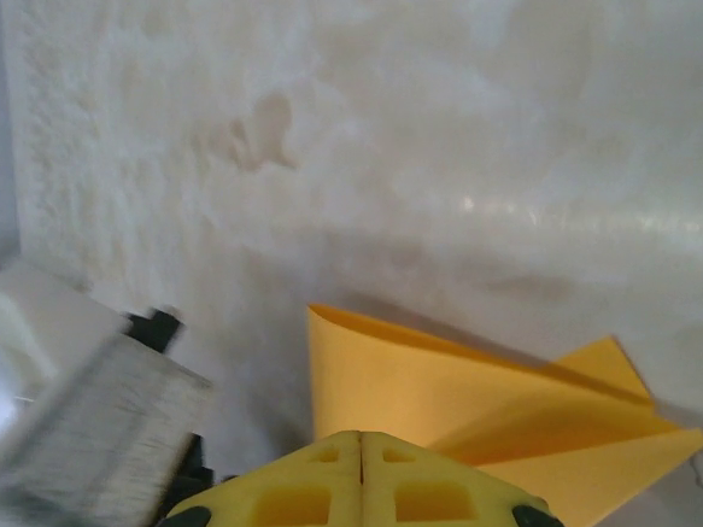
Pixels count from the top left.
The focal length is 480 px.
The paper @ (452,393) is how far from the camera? Approximately 11.2 centimeters.
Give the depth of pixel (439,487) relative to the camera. About 7.0 centimeters from the camera.
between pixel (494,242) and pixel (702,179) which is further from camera The more distant is pixel (494,242).
